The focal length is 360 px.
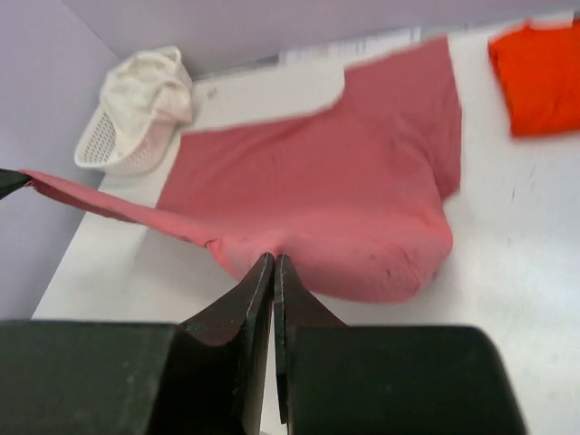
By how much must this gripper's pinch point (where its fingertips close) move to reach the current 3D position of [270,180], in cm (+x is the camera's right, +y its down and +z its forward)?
(-3.0, -9.4, 50.3)

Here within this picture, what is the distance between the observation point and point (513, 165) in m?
0.48

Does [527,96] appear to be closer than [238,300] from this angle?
No

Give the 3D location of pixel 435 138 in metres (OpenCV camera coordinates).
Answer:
(0.220, -0.129, 0.536)

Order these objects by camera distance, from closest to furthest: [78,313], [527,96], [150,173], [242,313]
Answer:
[242,313]
[527,96]
[78,313]
[150,173]

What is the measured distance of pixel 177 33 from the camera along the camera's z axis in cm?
86.2

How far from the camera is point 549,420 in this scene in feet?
1.16

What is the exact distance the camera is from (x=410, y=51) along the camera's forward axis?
0.65 m

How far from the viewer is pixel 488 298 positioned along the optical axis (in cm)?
42.4

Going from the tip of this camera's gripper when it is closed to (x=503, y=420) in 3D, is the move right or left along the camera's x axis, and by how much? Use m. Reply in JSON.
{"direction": "right", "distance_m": 0.025}

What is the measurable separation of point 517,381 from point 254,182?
0.49 m

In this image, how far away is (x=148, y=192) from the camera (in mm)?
813

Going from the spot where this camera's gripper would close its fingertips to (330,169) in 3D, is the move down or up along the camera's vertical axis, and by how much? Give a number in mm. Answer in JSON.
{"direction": "up", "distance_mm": 106}

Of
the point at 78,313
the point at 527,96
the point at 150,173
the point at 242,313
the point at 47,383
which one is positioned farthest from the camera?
the point at 150,173

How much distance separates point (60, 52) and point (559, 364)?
1.12 metres

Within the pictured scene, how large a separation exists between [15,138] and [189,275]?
532 mm

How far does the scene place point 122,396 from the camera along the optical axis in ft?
0.10

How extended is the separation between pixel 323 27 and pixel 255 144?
0.30 meters

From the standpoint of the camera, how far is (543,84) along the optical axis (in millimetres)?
484

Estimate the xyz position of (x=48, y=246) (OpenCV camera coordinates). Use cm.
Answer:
(-59.0, 5.9, 85.7)

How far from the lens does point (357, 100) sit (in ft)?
2.12

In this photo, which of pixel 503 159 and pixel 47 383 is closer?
pixel 47 383

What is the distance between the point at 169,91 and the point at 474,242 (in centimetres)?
70.0

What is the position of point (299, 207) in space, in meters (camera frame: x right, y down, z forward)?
(0.015, -0.025, 0.589)

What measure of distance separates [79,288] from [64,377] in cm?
86.6

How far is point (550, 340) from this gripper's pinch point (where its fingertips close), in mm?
387

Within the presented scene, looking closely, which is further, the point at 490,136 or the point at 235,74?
the point at 235,74
